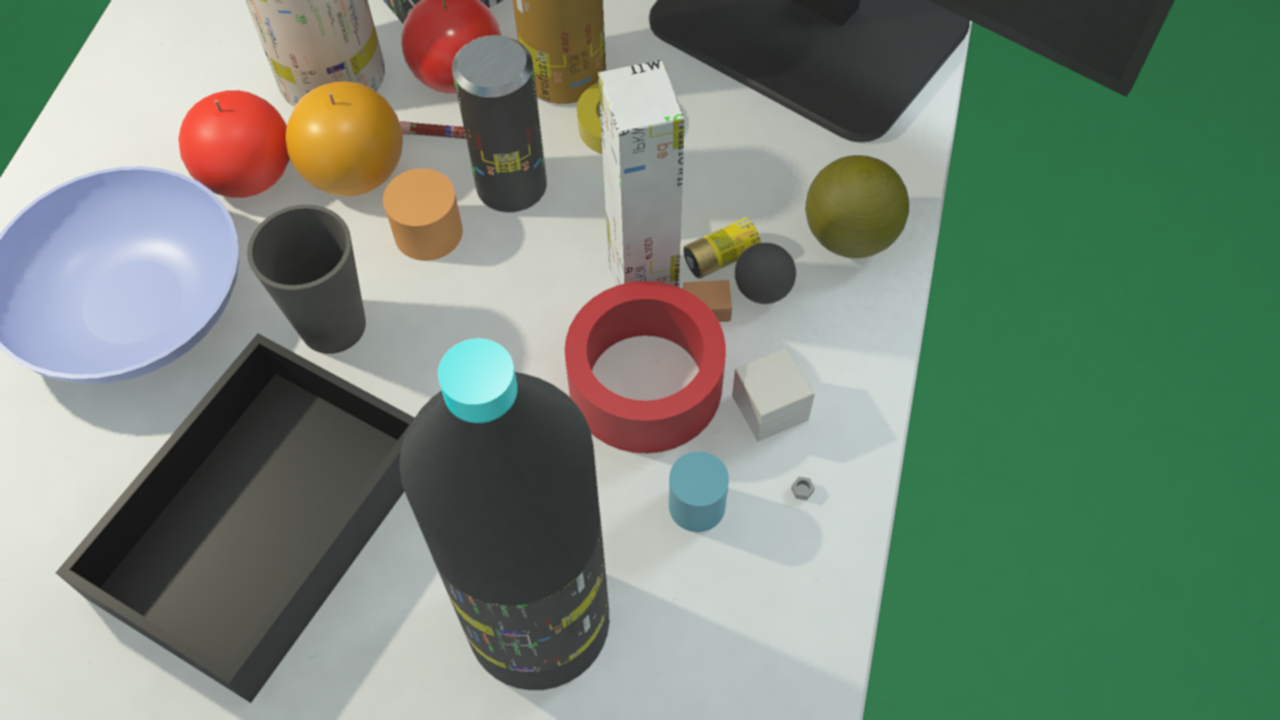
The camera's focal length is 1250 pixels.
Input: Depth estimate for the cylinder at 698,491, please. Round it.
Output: About 76 cm.
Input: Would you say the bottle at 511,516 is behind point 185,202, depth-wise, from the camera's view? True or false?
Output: False.
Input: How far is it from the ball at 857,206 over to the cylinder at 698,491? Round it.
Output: About 23 cm.
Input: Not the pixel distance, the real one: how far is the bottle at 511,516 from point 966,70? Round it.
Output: About 184 cm.
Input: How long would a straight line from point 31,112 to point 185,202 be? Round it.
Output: About 147 cm.
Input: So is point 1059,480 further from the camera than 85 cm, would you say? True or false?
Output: True.
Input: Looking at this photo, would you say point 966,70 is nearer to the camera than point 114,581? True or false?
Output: False.
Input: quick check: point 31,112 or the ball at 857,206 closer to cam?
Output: The ball at 857,206.
